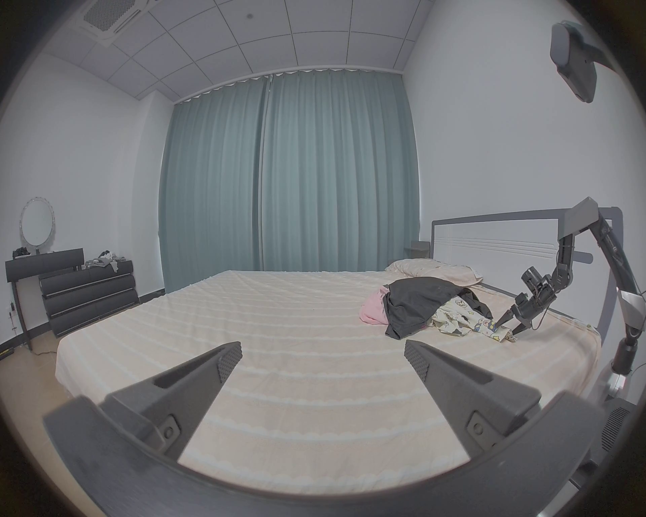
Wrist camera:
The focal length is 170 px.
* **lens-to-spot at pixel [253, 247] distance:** 179 cm
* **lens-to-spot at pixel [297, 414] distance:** 25 cm
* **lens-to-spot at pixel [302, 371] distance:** 37 cm
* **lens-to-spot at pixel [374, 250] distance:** 178 cm
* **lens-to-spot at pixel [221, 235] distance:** 179 cm
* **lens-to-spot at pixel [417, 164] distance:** 166 cm
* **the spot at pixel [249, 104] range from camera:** 161 cm
